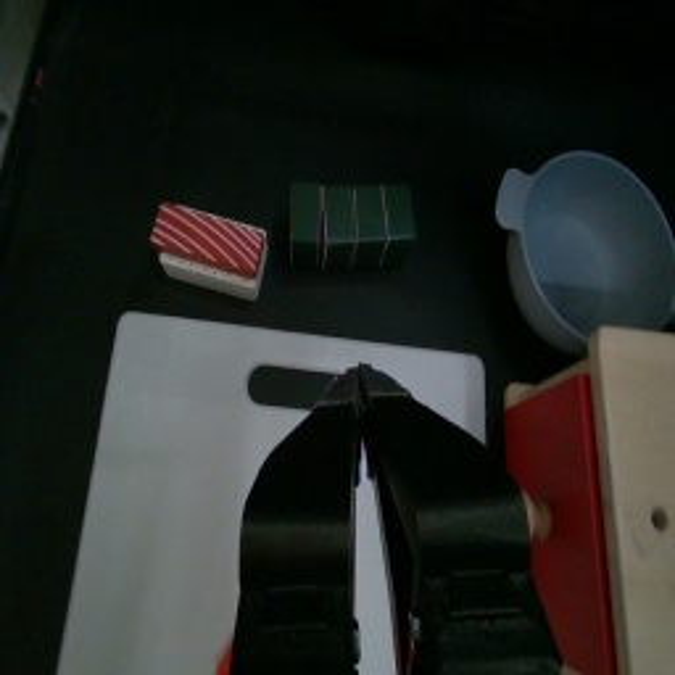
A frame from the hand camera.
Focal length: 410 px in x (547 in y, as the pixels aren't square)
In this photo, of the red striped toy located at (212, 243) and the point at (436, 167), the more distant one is the point at (436, 167).
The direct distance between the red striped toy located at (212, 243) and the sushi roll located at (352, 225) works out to 10.4 cm.
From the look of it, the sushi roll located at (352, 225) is 31.0 cm from the camera.
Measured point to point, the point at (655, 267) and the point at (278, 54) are 35.1 cm apart.
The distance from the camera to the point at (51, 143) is 35.4 cm.
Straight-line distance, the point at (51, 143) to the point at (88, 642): 30.1 cm.
